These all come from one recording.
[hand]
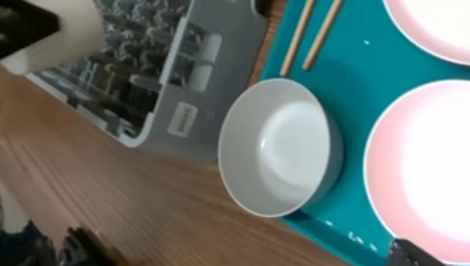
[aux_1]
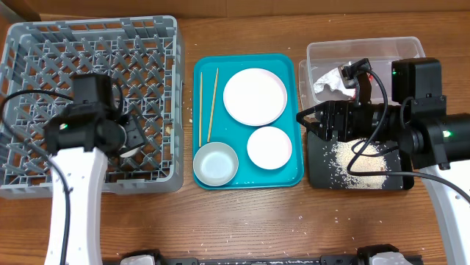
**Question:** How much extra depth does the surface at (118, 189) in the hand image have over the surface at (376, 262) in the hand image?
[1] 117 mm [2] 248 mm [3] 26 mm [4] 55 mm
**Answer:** [2]

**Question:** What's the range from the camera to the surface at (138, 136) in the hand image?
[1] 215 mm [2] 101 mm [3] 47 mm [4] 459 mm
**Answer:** [4]

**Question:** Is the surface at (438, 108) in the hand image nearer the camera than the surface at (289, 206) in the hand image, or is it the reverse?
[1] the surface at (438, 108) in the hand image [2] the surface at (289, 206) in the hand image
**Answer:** [1]

